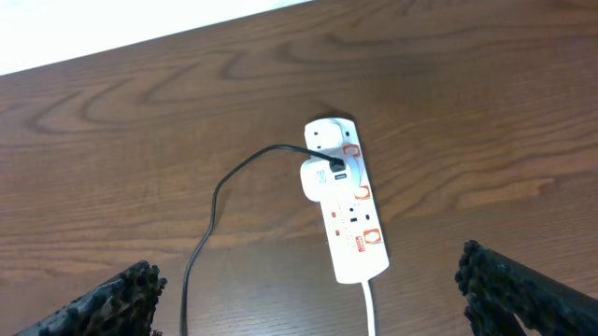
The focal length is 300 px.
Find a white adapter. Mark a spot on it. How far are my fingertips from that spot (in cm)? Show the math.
Where the fingertips would meet: pixel (295, 277), depth ≈ 9.5 cm
White adapter: pixel (337, 187), depth ≈ 35.2 cm
Forward = object depth − fingertip depth = 35.2 − 9.5 = 25.7 cm
Right of the fingertips ≈ 4.8 cm
Down from the fingertips ≈ -1.1 cm
Straight-line distance = √(forward² + right² + down²) = √(25.7² + 4.8² + (-1.1)²) = 26.2 cm
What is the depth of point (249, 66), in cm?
46.3
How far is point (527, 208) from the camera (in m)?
0.376
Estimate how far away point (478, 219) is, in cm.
38.0
